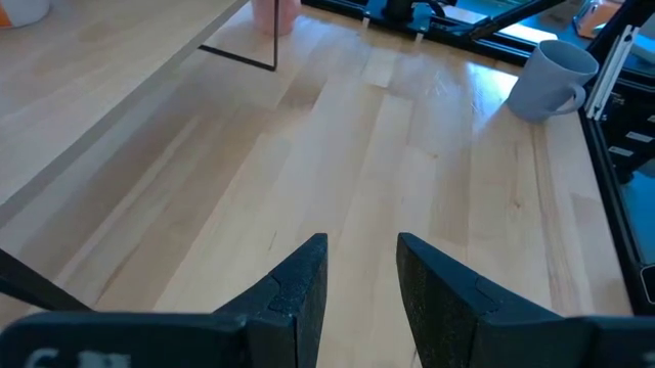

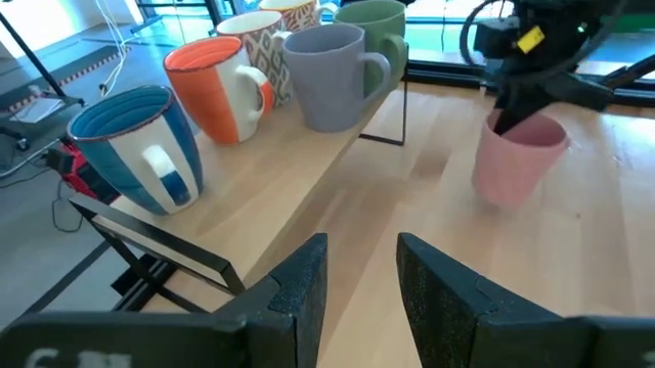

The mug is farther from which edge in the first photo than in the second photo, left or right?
left

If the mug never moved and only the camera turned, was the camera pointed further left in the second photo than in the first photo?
no

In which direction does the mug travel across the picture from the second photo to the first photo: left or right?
right

